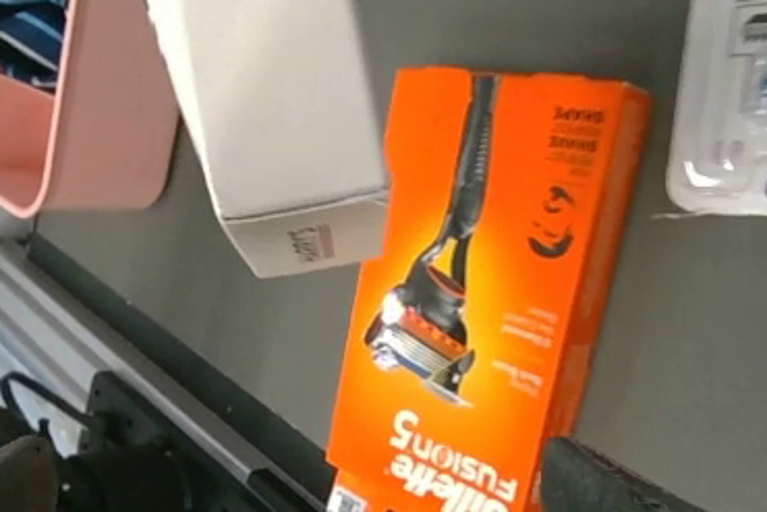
[request] Relative to my fingertips, how far to the side is the box at (x=479, y=301) in centimeters? Answer in a sentence.
[reply] I'd say 6.7 cm to the right.
[request] What distance separates the box at (x=479, y=301) from the camera in centimeters? Answer in a sentence.
[reply] It's roughly 31.4 cm from the lens.
